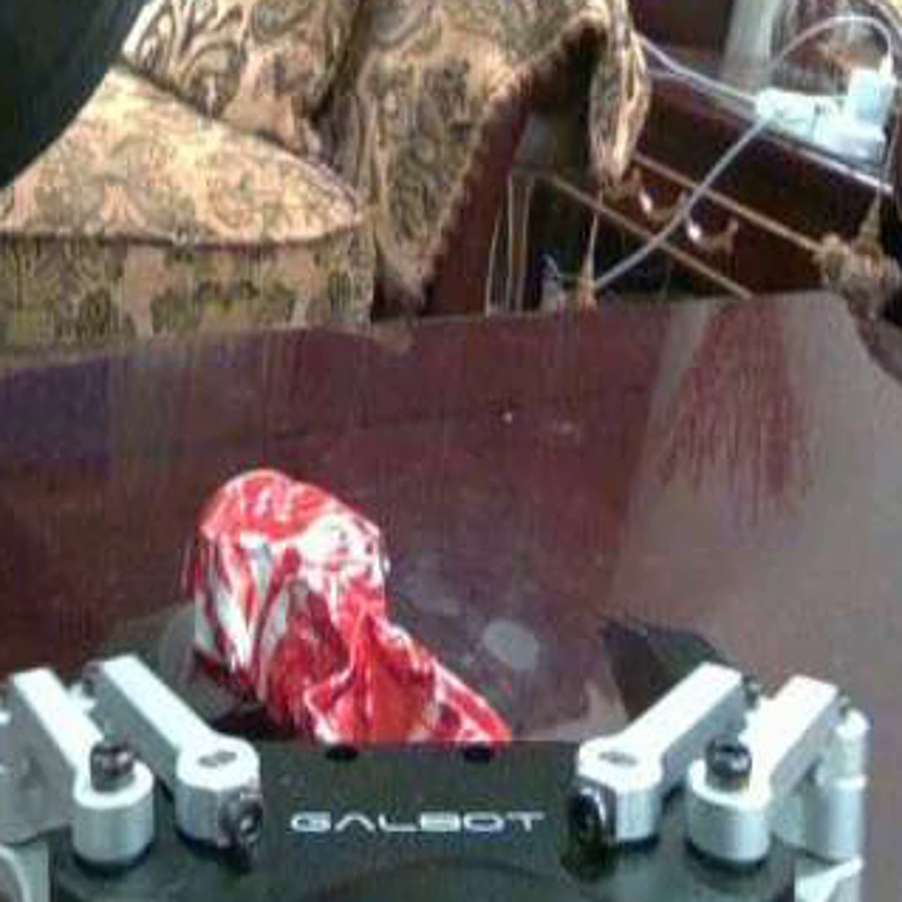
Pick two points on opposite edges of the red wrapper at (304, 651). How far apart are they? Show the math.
Actual size: about 4.5 cm
Edges: (238, 695), (390, 595)
Size in the image = sqrt((390 - 238)^2 + (695 - 595)^2) = 182 px
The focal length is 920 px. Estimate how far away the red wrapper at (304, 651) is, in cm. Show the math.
Distance = focal length * actual size / size in the image = 920 * 4.5 / 182 = 22.7 cm
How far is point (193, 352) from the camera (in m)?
0.454
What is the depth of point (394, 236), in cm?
100.8
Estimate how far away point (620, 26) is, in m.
1.025
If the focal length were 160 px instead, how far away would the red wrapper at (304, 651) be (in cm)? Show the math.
Distance = focal length * actual size / size in the image = 160 * 4.5 / 182 = 4.0 cm
